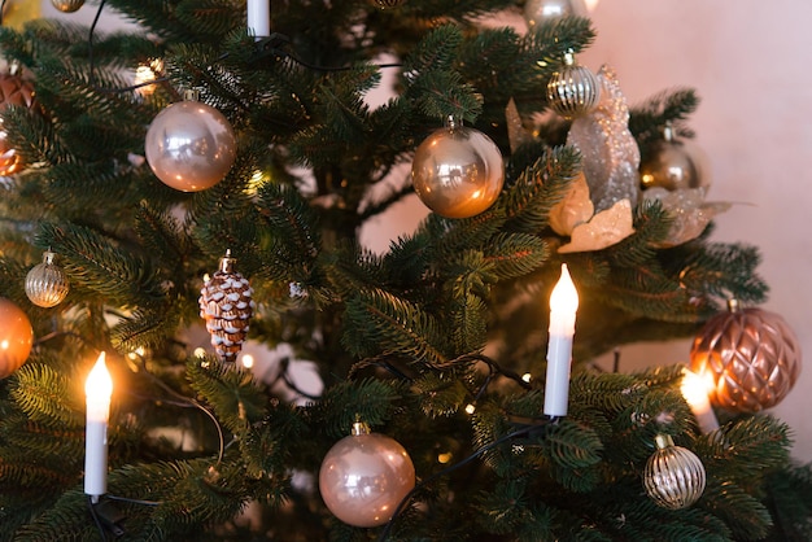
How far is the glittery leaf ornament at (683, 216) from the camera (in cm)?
74.2
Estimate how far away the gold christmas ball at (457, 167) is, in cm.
59.3
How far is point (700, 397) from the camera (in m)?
0.749
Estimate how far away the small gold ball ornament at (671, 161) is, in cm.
84.1
